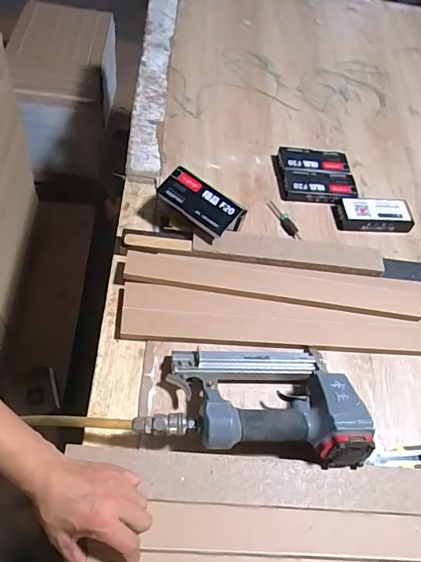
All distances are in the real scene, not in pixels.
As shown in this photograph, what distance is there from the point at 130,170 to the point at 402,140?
1.573 ft

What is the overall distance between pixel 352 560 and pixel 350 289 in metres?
0.34

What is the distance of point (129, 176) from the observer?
0.79 metres

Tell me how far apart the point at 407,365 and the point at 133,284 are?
0.39m

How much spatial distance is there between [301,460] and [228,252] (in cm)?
30.8

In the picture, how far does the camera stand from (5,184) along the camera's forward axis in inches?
60.64

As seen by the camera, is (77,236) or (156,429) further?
(77,236)

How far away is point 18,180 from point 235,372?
51.47 inches

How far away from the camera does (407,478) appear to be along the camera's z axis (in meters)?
0.47

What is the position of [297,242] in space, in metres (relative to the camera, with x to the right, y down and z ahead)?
(0.126, -0.052, 0.668)

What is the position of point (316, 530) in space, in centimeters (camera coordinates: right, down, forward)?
(11.2, 26.2, 43.1)

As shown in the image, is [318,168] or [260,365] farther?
[318,168]

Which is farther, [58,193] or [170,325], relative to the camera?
[58,193]

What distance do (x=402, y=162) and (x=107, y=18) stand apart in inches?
62.78

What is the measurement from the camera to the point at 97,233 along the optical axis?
196.4 centimetres

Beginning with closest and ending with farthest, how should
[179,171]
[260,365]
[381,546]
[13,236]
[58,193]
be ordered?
[381,546] < [260,365] < [179,171] < [13,236] < [58,193]

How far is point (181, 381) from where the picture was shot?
0.52 meters

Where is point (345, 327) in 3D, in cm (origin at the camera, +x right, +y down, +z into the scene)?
(18.3, 6.6, 60.4)

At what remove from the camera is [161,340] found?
57.2cm

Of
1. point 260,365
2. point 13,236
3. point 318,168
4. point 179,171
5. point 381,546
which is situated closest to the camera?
point 381,546

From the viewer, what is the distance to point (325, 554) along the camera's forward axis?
421mm

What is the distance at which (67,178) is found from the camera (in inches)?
71.10

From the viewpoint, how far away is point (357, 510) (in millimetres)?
444
